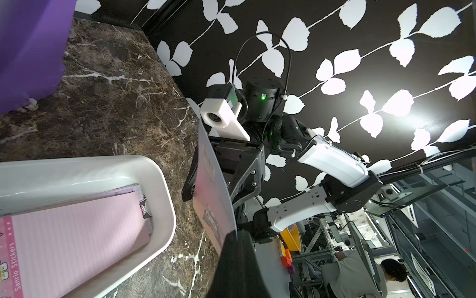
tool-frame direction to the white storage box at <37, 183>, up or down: down
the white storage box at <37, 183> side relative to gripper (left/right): left
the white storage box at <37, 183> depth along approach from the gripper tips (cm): 11.7
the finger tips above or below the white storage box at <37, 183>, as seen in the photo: below
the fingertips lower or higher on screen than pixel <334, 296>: higher
